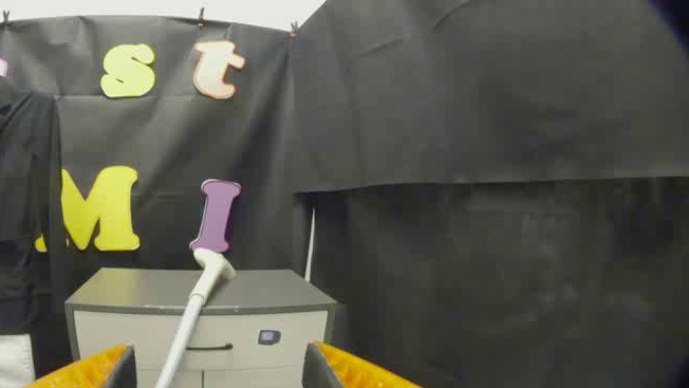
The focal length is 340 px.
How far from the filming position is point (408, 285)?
735 mm

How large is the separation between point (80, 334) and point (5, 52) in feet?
4.05

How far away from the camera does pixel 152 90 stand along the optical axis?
97.6cm

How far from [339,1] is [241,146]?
25.78 inches

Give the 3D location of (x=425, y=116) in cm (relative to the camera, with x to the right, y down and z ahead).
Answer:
(17.5, -17.7, 67.1)

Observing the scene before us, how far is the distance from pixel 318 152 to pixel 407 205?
1.272 feet

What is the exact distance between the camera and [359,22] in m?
0.83

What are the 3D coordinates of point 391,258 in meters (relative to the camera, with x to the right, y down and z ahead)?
(0.118, 0.170, 0.797)

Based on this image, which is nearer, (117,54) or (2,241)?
(2,241)

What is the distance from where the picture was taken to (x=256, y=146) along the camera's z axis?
1142 millimetres

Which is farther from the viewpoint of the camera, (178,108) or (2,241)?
(178,108)

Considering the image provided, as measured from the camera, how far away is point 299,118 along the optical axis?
1142mm

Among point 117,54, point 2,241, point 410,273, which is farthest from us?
point 117,54

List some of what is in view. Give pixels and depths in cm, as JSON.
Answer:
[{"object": "grey cabinet", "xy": [205, 380], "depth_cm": 51.4}]

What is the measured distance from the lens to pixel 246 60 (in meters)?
1.13

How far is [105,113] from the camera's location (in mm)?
888

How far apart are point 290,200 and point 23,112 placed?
87.0 centimetres

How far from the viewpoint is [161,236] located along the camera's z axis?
0.97 meters
